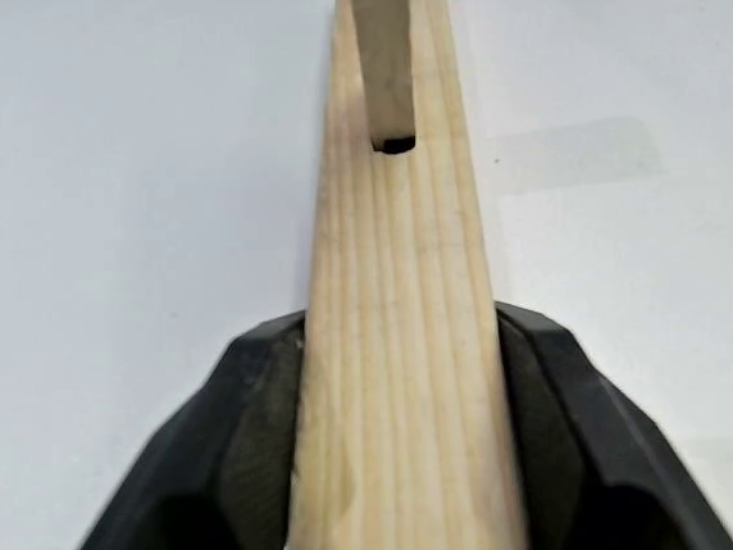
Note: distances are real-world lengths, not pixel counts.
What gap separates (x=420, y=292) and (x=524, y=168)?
6.9 centimetres

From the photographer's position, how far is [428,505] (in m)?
0.07

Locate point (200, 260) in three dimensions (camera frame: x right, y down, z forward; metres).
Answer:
(-0.052, -0.004, 0.124)

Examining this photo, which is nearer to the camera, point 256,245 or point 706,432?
point 706,432

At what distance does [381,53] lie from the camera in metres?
0.09

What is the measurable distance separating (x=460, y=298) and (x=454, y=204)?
26mm

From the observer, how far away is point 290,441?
7.3 centimetres

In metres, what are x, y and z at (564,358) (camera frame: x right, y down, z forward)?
(0.034, 0.014, 0.065)

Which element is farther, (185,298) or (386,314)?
(185,298)

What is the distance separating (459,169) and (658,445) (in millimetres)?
72

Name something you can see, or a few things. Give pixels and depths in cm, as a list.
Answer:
- leg (400, 357): 7.8 cm

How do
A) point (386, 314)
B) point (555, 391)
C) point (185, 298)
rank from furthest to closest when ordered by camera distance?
point (185, 298)
point (386, 314)
point (555, 391)

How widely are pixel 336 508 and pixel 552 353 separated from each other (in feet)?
0.15

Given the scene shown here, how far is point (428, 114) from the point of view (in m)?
0.11

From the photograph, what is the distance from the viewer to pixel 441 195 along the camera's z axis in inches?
3.86

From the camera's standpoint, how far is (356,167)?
0.347ft

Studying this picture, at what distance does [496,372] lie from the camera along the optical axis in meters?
0.07

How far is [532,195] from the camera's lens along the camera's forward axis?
122 mm
